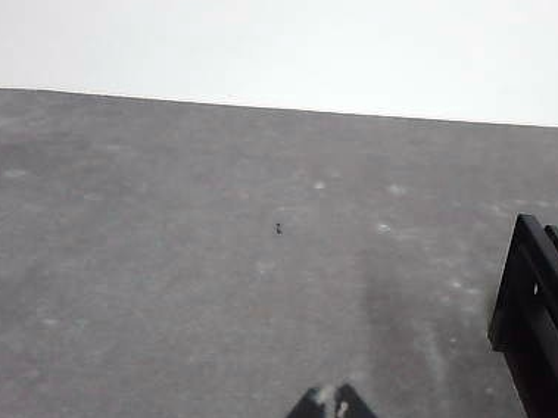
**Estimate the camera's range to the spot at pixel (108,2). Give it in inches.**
27.7 inches

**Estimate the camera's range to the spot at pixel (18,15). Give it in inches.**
28.3 inches

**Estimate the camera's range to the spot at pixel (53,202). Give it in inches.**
20.1 inches

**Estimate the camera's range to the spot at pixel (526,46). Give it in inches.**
27.0 inches

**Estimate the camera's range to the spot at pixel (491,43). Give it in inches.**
27.0 inches

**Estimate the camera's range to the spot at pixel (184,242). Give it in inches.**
18.2 inches

